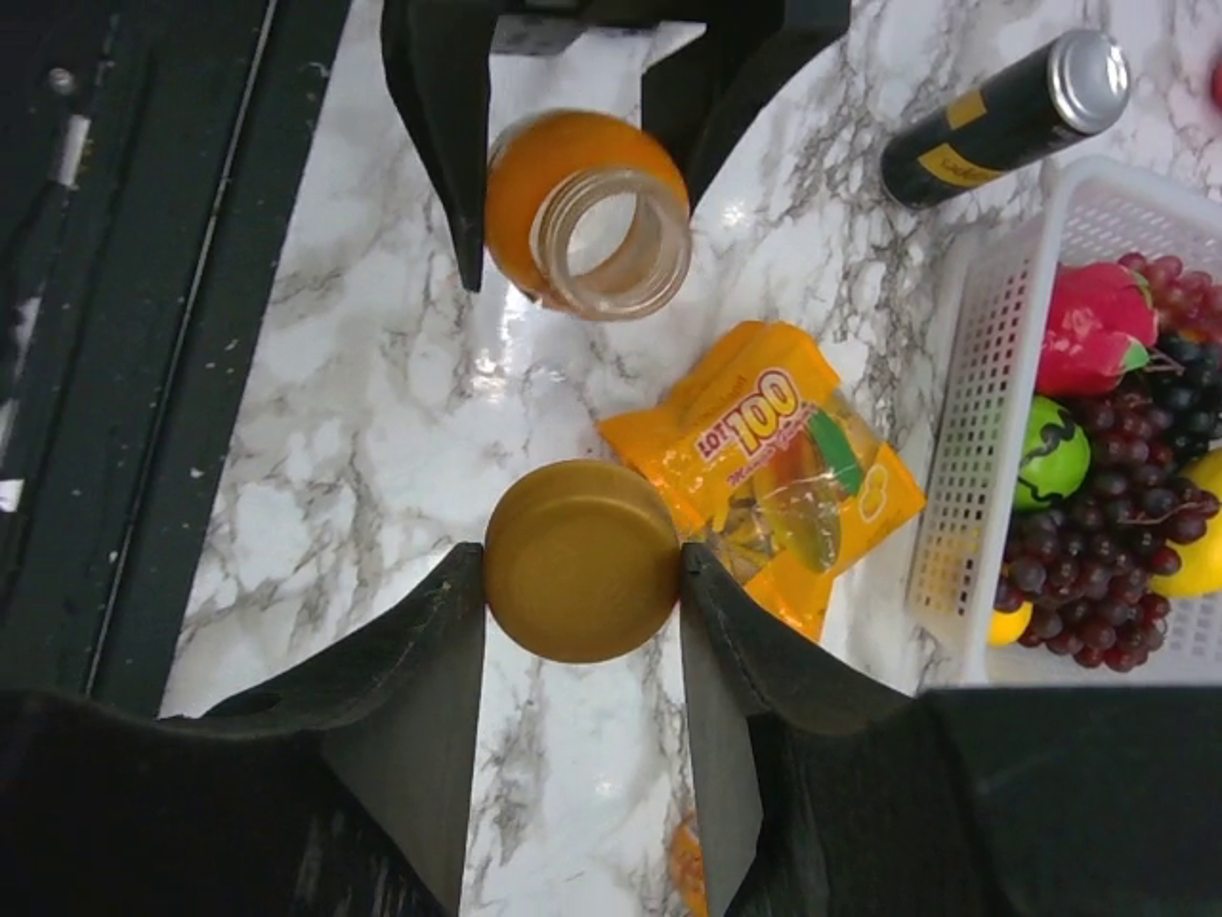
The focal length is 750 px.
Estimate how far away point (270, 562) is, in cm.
40.8
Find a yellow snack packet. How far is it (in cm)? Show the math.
Location: (766, 467)
Edges: (693, 370), (848, 565)
Size in the image = √((848 − 693)² + (565 − 370)²) = 249 px
Real size ≈ 15.0 cm
Distance from the camera = focal length × real size / size in the image = 750 × 15.0 / 249 = 45.2 cm
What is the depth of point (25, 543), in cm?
37.2
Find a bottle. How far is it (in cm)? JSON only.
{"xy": [587, 230], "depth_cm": 19.7}
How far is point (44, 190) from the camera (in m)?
0.37
